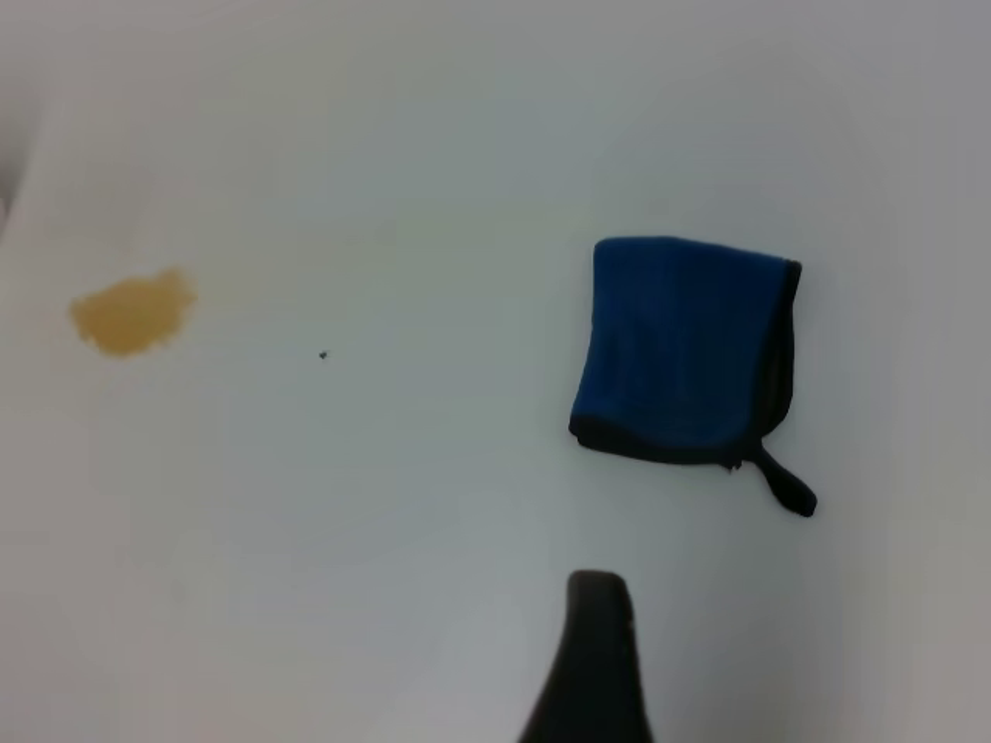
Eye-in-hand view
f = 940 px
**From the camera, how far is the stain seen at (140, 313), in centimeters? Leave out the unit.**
53.5

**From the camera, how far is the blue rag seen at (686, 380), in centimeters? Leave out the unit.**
48.6

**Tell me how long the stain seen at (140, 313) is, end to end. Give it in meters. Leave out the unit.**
0.066

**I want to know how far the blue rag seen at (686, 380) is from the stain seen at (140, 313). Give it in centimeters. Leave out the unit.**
30.5

